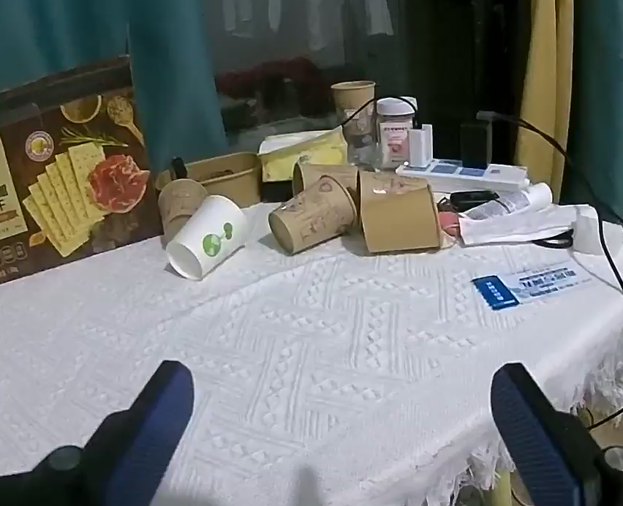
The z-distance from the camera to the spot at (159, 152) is 69.9 centimetres.
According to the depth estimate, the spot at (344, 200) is 52.0 centimetres from the camera.
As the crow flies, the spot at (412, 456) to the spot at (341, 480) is 4.9 centimetres.
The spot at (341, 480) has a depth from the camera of 26.1 centimetres.
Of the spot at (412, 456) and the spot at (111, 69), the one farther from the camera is the spot at (111, 69).
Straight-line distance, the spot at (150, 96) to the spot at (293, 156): 25.6 centimetres.
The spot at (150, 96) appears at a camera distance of 65.0 centimetres.
